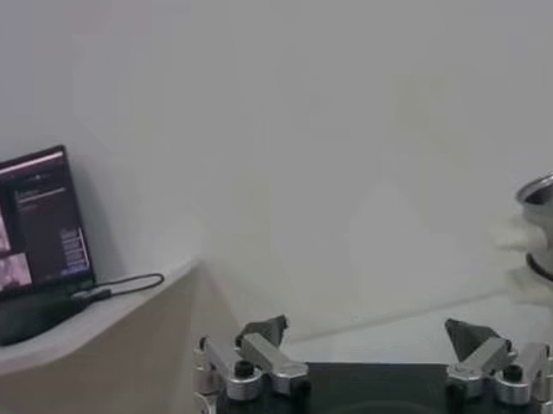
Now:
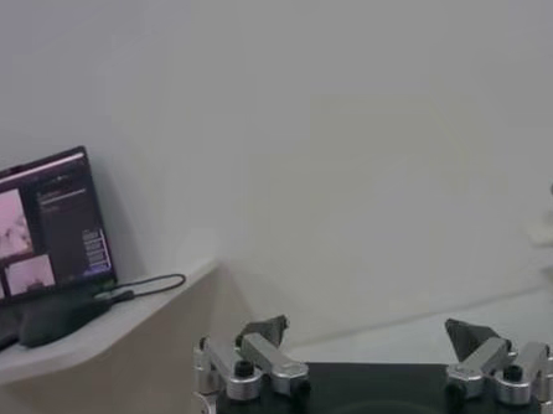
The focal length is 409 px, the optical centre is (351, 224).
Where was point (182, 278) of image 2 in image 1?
[161, 277]
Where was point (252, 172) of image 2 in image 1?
[232, 174]
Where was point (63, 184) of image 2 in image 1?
[42, 182]
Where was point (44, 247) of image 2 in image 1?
[20, 245]
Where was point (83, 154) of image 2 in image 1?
[62, 153]
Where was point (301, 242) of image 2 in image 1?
[281, 243]
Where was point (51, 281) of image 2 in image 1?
[28, 280]
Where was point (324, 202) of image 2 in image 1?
[303, 204]
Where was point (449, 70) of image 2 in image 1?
[426, 77]
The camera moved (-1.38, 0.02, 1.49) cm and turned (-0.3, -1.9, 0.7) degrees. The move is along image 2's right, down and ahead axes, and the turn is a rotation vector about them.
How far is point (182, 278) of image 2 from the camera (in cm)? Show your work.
Same point in image 1: (161, 277)
Lens distortion: small
Corrected for the turn = (161, 277) rotated by (0.3, 1.9, -0.7) degrees = (178, 276)
Disparity in x = 178 - 182 = -4 px, too small to triangulate
Estimated depth: about 60.6 cm
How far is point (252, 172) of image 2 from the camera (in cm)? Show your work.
Same point in image 1: (232, 174)
Lens distortion: small
Corrected for the turn = (232, 174) rotated by (0.3, 1.9, -0.7) degrees = (246, 174)
Disparity in x = 246 - 252 = -6 px, too small to triangulate
Estimated depth: about 70.8 cm
